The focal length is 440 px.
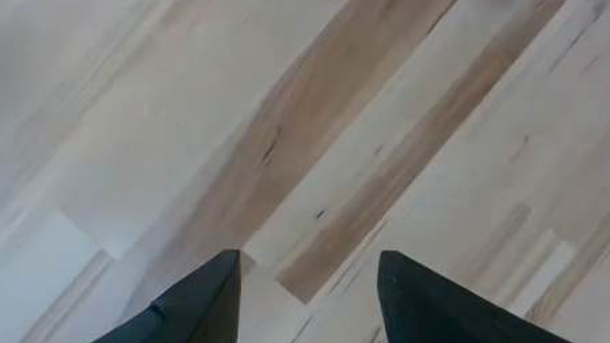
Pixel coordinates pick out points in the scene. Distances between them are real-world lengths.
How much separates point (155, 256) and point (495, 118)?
0.193m

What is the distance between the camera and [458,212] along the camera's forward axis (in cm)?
23.3

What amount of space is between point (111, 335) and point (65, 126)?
0.201 meters

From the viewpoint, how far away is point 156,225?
22.5 centimetres

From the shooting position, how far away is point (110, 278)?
0.221 m

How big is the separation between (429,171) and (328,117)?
0.196 ft

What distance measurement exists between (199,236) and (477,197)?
0.480ft

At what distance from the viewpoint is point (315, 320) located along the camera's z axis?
0.223 m

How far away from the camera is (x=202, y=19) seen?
0.781 ft

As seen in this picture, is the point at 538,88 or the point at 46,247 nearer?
the point at 46,247

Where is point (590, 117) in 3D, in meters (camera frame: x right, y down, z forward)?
(0.150, -0.028, 0.241)

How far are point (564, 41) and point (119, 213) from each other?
253 mm

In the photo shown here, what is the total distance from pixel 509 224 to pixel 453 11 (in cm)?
11.7

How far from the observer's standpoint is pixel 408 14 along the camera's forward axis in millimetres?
243

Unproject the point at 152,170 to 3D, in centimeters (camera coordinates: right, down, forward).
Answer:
(-8.1, -0.1, 22.8)

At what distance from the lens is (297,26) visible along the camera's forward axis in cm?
24.0

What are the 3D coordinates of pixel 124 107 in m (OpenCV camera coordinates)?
(-0.097, -0.034, 0.231)

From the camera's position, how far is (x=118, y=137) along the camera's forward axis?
0.229 metres

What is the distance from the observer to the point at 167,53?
0.235 metres

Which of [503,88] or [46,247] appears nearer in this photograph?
[46,247]
